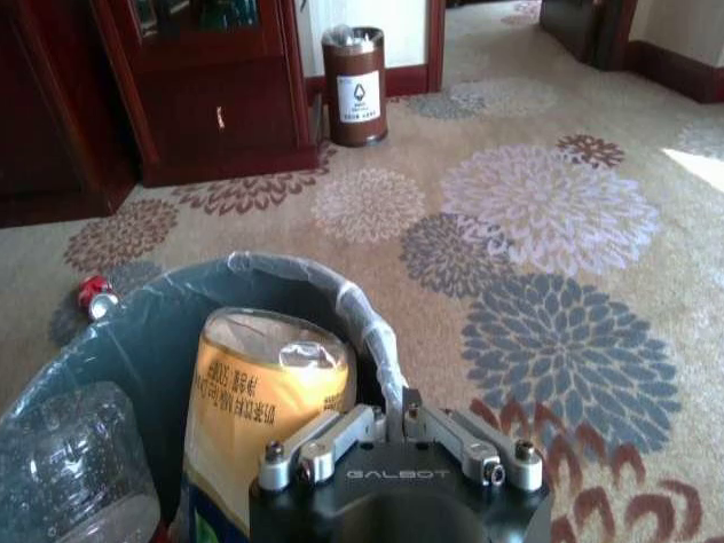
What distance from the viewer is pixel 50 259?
1.04 m

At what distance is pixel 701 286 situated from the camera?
766 millimetres

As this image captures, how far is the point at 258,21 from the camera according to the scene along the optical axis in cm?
108.5

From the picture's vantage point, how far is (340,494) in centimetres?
11.1

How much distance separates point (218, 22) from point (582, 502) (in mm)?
1227

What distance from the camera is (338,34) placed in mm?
1320

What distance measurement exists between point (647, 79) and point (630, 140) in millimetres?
575

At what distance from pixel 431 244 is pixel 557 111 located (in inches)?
33.99

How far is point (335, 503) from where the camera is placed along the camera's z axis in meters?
0.11

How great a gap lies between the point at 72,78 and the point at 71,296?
0.48 metres

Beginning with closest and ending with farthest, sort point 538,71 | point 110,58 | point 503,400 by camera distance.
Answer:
1. point 503,400
2. point 110,58
3. point 538,71

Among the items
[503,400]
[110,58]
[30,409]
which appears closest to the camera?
[30,409]

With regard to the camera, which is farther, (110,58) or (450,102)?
(450,102)

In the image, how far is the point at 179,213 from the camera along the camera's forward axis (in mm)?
1142

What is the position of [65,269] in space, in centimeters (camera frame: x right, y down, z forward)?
(-79.0, -0.3, 99.7)

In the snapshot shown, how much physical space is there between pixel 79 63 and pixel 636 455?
4.897 feet

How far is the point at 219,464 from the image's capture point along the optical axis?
0.15 metres

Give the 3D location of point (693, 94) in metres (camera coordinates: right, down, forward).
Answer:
(1.274, -0.509, 1.412)

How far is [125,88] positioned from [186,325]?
45.87 inches

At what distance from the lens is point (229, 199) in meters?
1.17

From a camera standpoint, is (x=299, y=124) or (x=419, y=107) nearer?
(x=299, y=124)

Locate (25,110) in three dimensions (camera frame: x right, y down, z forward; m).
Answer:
(-0.920, -0.330, 1.032)

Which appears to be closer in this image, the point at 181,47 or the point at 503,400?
the point at 503,400
